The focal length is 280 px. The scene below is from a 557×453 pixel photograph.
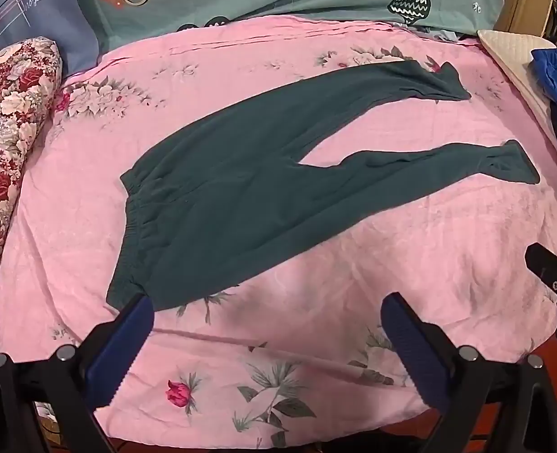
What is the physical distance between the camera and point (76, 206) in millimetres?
339

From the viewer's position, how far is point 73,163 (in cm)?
38.1

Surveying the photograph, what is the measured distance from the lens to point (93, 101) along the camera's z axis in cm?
45.4

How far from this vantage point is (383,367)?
226 millimetres

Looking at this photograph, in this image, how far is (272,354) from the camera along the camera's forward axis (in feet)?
0.79

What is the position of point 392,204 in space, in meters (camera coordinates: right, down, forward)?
(0.138, -0.025, 0.318)

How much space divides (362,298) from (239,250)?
0.450 feet

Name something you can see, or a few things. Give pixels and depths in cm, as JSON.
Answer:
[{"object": "pink floral sheet", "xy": [447, 254], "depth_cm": 28.6}, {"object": "dark green pants", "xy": [221, 181], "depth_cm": 33.1}]

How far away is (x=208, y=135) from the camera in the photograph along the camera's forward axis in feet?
1.25

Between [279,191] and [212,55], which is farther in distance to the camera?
[212,55]

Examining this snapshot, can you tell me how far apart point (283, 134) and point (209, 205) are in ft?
0.48

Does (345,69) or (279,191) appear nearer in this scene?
(279,191)

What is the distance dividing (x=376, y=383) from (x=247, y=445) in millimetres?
131

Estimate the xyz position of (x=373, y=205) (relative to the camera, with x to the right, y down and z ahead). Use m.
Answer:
(0.111, -0.024, 0.312)

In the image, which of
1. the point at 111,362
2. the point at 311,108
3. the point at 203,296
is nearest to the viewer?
the point at 111,362

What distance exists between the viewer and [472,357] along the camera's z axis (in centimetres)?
6.2

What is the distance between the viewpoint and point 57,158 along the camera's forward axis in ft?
1.27
